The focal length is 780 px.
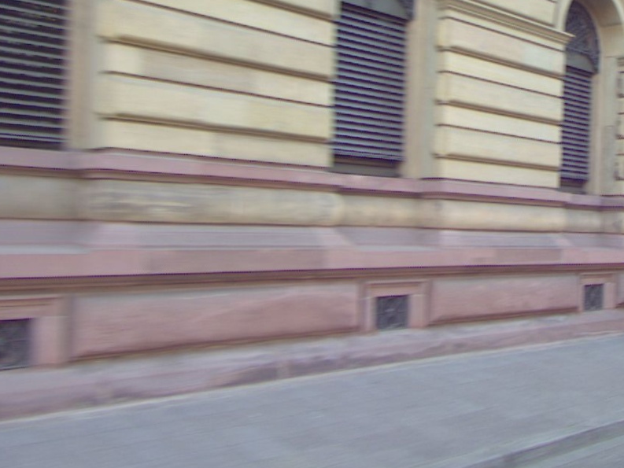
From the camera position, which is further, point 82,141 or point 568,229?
point 568,229

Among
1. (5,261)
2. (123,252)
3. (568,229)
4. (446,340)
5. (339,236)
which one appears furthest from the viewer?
(568,229)

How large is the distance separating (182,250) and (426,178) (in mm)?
3096

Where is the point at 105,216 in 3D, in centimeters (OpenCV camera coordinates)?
(-146, -12, 597)

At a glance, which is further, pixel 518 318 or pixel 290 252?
pixel 518 318

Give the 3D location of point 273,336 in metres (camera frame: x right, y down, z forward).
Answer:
(-0.31, 0.82, 6.69)

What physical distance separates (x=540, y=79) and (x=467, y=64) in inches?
48.5

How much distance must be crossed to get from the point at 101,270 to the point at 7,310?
0.61 m

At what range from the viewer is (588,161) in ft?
33.4

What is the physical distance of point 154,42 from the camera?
6.12 m

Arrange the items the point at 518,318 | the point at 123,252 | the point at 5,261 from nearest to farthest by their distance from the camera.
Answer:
the point at 5,261 → the point at 123,252 → the point at 518,318

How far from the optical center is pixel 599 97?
10.2 meters

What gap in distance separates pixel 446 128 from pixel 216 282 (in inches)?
118

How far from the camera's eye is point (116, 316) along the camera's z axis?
579 centimetres

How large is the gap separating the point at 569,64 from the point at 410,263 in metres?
4.17

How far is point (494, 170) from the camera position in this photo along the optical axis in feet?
27.5

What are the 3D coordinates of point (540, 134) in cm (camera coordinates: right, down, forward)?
(266, -111, 884)

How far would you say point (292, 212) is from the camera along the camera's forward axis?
678cm

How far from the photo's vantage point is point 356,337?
712 cm

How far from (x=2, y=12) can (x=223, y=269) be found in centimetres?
232

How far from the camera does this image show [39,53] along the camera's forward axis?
6231mm

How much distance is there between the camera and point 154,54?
241 inches

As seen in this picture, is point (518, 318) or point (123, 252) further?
point (518, 318)
